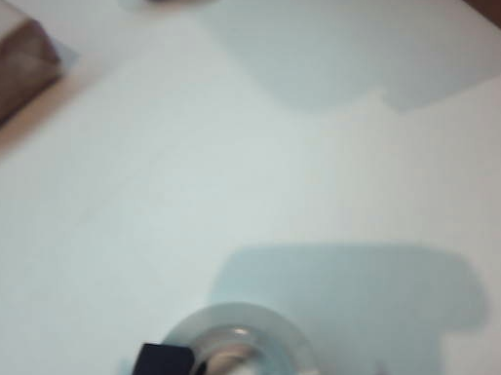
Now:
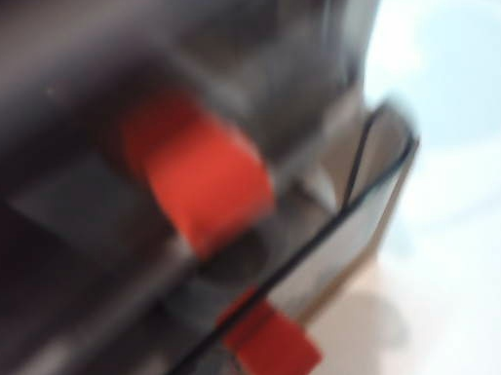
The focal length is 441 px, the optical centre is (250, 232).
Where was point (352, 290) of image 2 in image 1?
out of view
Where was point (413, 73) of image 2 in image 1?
out of view
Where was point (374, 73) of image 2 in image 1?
out of view
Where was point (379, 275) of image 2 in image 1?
out of view
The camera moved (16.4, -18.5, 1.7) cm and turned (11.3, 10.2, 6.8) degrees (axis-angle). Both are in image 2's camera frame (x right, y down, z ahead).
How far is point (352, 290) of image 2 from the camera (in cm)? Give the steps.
Same point in image 1: out of view, so can't triangulate
Depth ≈ 23.7 cm
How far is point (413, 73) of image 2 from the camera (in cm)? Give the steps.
Same point in image 1: out of view, so can't triangulate
Depth ≈ 32.5 cm
